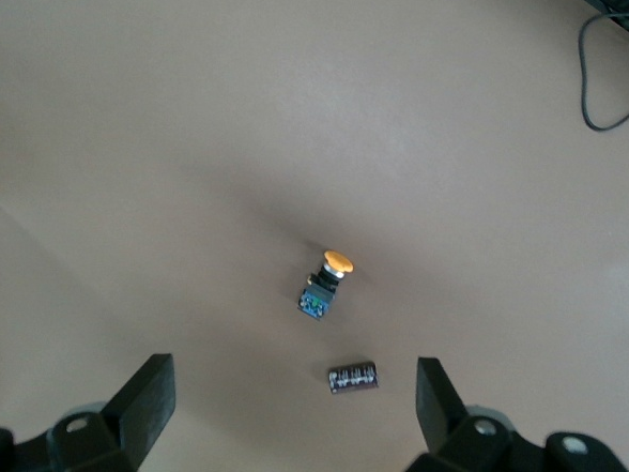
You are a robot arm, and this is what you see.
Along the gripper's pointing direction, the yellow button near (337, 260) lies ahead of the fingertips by 13.2 inches.
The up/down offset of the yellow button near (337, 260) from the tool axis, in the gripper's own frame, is 1.3 inches down.
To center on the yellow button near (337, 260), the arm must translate right.
